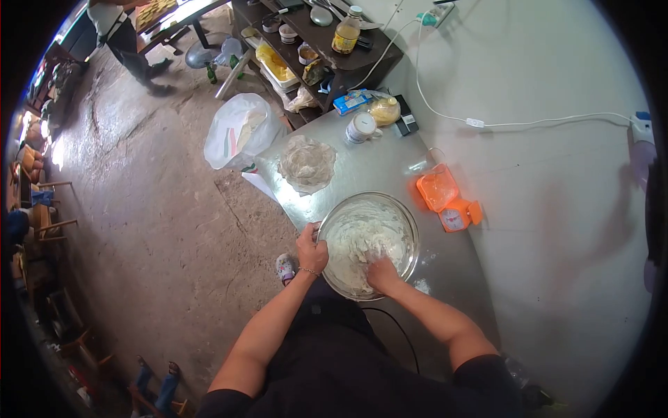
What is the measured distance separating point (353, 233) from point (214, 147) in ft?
2.222

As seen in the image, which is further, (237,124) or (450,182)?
(237,124)

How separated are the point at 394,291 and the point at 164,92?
7.227 ft

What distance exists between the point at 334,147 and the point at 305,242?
0.365 metres

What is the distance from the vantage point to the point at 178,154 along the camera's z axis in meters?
1.271

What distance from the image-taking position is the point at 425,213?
0.803 meters

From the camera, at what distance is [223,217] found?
1.341 m

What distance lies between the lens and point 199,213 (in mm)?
1315

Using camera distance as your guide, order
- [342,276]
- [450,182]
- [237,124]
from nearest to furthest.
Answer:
[342,276] → [450,182] → [237,124]

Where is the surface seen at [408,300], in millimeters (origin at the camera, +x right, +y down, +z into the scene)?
(190, 232, 491)

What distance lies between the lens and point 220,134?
0.788m

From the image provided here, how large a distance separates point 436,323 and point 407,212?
331 millimetres

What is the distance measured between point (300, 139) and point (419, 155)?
0.470m

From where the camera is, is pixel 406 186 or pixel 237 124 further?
pixel 237 124

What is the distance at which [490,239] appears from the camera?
0.734m

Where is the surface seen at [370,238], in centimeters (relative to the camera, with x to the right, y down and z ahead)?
(11.1, 8.8, 64.4)

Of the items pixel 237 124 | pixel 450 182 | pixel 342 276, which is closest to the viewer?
pixel 342 276

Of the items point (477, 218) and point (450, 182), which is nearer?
point (477, 218)

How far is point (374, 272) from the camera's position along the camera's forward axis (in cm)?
59.3

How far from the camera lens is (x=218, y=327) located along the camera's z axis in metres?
1.288

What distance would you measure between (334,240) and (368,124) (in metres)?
0.397

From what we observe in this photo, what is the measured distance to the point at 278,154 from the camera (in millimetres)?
688

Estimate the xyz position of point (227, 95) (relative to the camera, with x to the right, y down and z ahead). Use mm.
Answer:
(-838, -894, 1352)
